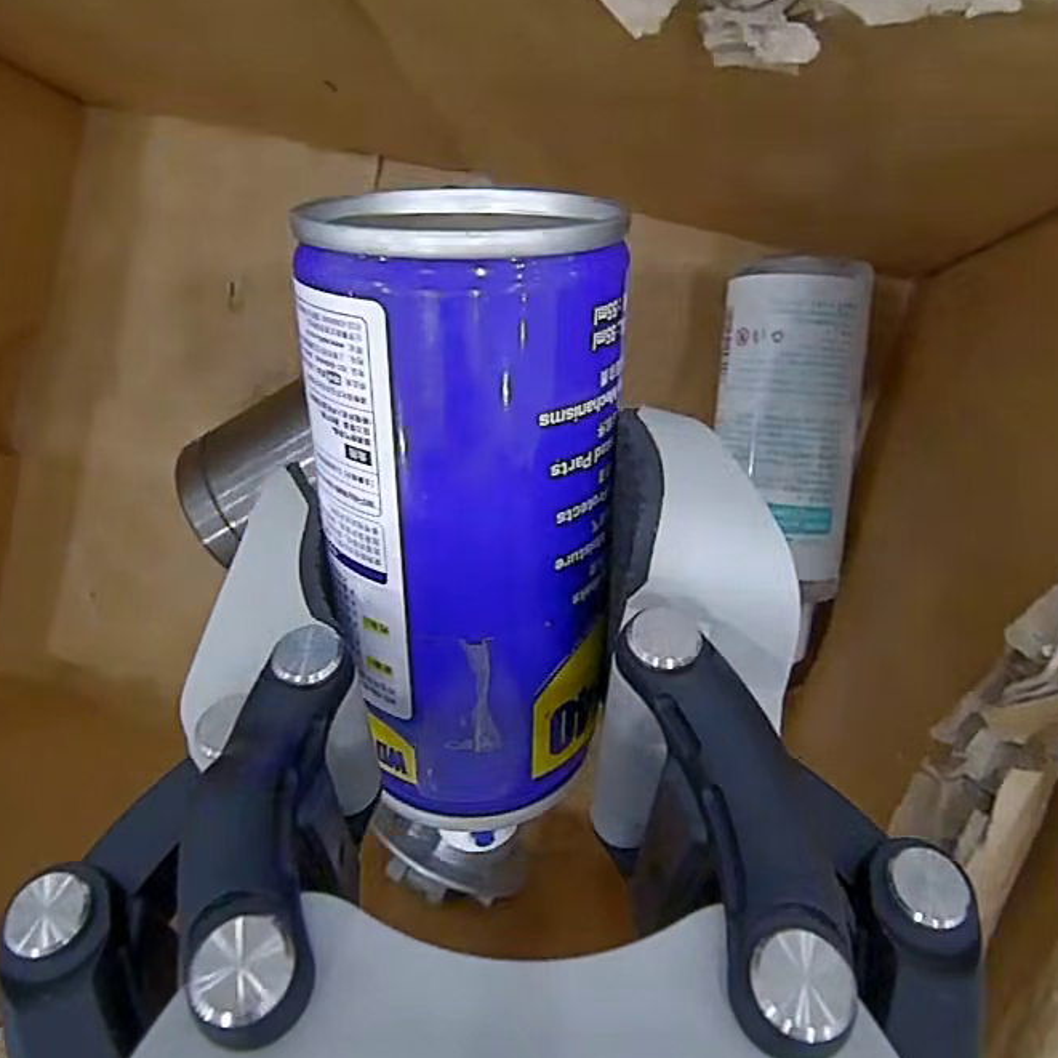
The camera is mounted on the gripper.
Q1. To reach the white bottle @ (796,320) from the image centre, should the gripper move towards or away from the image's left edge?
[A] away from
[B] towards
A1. A

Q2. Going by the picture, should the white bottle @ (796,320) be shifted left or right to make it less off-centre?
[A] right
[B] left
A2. B

